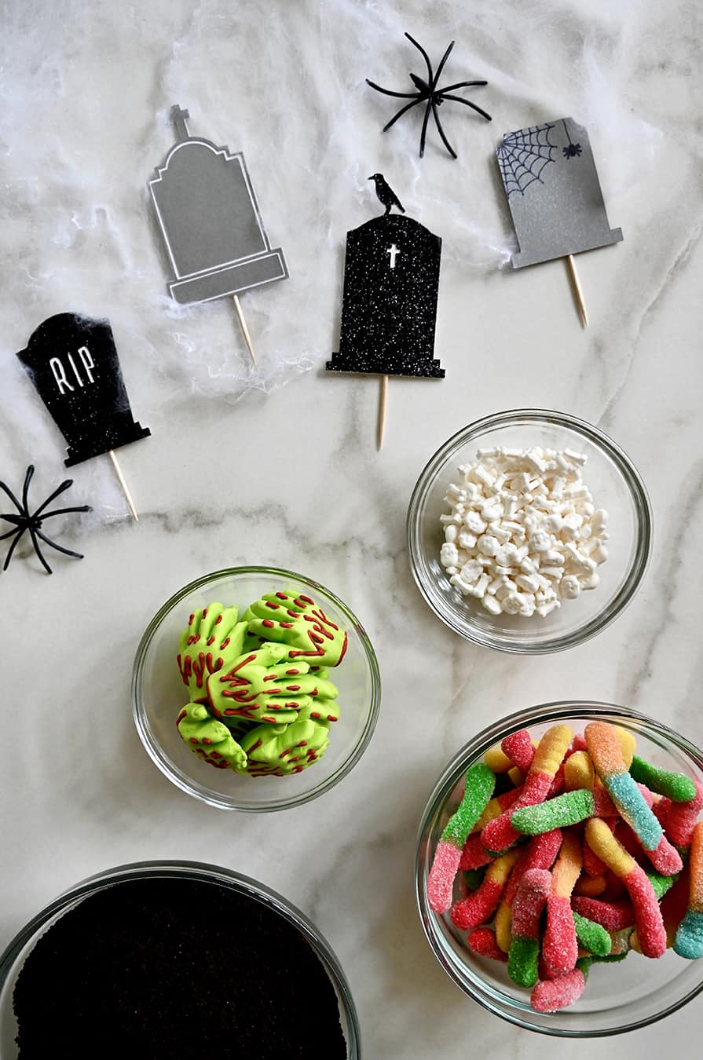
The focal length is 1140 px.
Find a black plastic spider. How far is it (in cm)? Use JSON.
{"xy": [430, 96], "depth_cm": 43.0}
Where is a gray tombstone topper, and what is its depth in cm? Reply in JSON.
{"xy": [210, 221], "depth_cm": 43.0}
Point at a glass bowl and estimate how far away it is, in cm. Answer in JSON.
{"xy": [174, 694], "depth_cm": 42.9}
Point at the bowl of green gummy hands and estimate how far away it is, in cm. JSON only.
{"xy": [254, 688], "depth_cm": 37.9}
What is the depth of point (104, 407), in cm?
43.6
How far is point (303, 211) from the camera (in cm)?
43.5
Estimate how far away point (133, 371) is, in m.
0.44
